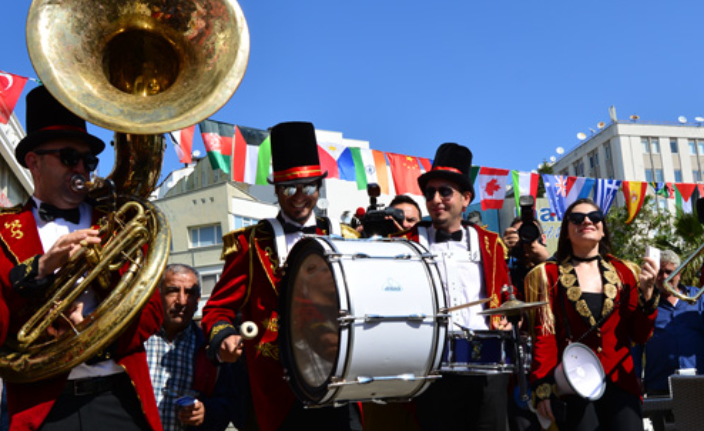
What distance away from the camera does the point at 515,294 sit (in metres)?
4.88

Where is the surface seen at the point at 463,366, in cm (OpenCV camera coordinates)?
(58, 77, 419)

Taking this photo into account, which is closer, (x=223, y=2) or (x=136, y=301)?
(x=136, y=301)

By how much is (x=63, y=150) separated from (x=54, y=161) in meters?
0.07

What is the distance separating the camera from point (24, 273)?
10.9 ft

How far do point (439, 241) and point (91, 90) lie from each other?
234 cm

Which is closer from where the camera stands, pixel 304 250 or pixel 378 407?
pixel 304 250

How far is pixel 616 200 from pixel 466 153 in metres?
15.9

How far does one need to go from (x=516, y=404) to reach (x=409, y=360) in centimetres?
273

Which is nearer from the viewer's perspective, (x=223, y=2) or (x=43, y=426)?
(x=43, y=426)

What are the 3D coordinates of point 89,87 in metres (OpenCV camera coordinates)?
(-1.14, -0.55, 3.60)

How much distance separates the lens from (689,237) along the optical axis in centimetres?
3083

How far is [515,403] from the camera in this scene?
245 inches

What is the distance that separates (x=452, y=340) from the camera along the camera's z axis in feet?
13.9

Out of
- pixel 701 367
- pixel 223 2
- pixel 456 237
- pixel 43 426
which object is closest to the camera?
pixel 43 426

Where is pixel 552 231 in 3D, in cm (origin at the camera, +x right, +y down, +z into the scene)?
(959, 79, 3931)

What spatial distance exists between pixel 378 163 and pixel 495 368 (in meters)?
11.9

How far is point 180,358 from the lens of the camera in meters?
5.16

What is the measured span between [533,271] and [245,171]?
9693 millimetres

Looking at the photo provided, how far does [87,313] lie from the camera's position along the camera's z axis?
353cm

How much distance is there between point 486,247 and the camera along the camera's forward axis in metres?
5.02

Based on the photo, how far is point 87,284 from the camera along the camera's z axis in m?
3.35

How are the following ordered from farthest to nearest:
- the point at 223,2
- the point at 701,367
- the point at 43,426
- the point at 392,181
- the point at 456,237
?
the point at 392,181, the point at 701,367, the point at 456,237, the point at 223,2, the point at 43,426
